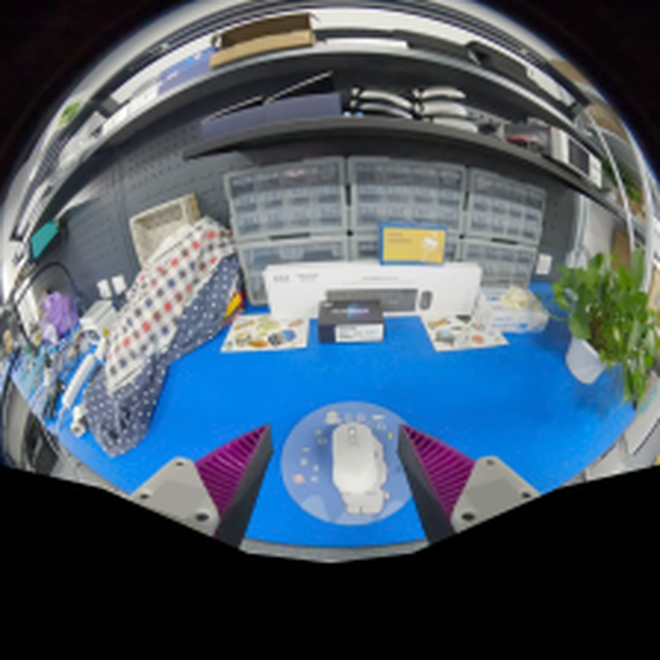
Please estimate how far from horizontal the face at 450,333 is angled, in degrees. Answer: around 0°
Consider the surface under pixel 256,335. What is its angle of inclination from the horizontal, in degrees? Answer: around 1°
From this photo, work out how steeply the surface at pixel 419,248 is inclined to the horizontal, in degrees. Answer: around 90°
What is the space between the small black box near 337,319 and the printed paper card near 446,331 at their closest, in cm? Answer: around 11.2 cm
